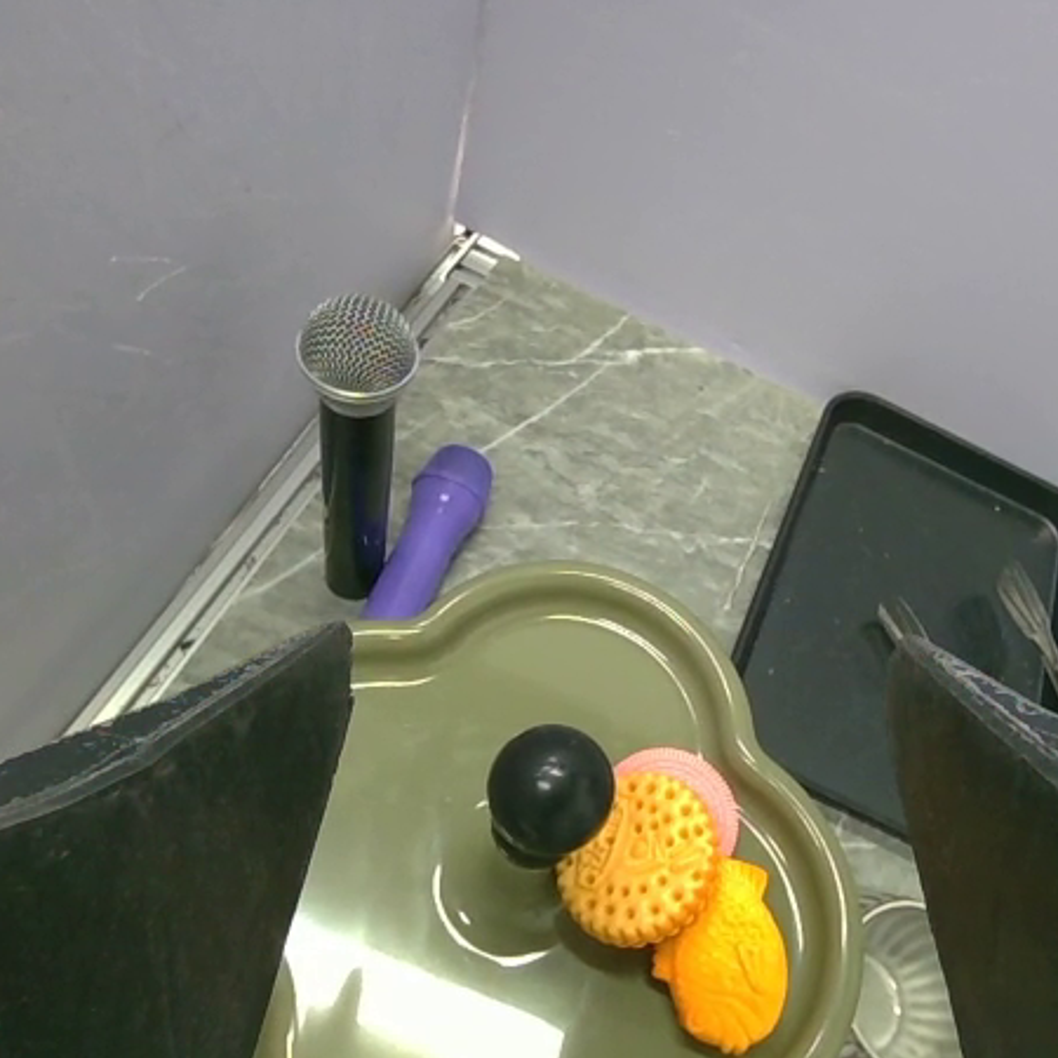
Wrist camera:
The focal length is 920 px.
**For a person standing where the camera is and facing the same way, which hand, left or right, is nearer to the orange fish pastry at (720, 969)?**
Right.

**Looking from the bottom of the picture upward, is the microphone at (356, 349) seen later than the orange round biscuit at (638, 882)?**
Yes.

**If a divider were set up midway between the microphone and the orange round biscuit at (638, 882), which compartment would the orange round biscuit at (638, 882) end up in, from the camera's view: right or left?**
Right.

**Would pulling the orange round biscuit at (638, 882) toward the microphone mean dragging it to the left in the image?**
Yes.

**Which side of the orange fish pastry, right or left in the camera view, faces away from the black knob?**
Right.

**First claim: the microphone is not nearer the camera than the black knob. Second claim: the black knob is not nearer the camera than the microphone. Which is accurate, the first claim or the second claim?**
The first claim.

